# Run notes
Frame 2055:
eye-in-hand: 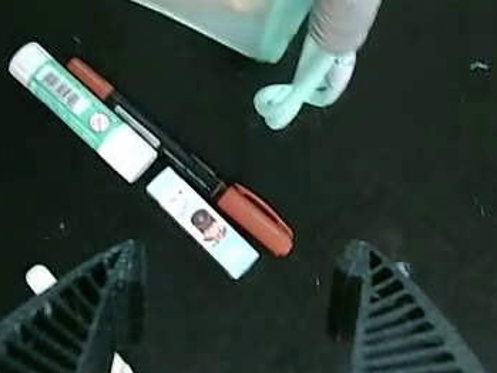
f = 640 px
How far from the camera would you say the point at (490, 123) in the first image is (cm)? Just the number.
36.2
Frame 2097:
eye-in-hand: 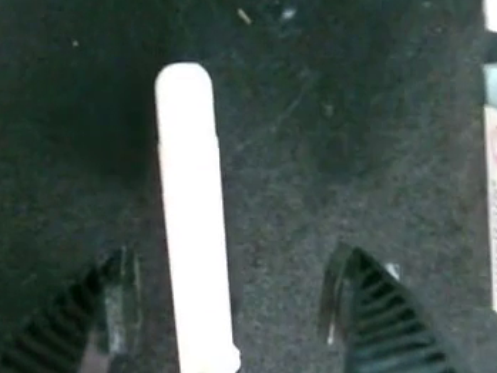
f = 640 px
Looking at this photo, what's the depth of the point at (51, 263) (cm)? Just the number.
15.0
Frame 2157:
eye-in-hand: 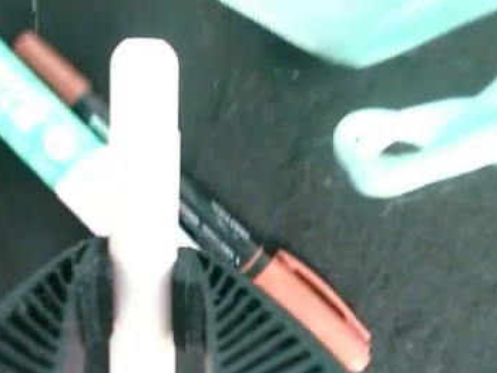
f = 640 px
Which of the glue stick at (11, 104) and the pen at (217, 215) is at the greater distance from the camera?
pen
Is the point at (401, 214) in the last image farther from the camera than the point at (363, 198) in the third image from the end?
No
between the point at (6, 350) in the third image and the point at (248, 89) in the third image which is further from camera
point at (248, 89) in the third image
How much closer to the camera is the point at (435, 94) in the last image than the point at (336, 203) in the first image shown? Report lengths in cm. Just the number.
10.5
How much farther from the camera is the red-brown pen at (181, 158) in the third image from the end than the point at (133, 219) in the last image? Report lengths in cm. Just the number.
20.3
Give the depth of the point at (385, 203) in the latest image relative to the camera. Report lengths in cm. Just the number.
22.7
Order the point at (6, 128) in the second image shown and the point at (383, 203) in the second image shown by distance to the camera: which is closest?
point at (6, 128) in the second image shown
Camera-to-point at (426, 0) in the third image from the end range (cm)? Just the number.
37.0
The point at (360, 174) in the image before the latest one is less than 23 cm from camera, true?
Yes
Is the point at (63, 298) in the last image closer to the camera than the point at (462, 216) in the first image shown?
Yes
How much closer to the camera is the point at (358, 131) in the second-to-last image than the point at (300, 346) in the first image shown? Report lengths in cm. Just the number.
16.8
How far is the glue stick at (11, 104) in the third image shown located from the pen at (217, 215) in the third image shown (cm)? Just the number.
7.4
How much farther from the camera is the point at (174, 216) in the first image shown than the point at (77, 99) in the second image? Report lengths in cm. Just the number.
18.3
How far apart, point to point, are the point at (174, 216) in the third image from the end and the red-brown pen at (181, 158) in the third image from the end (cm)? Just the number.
3.1
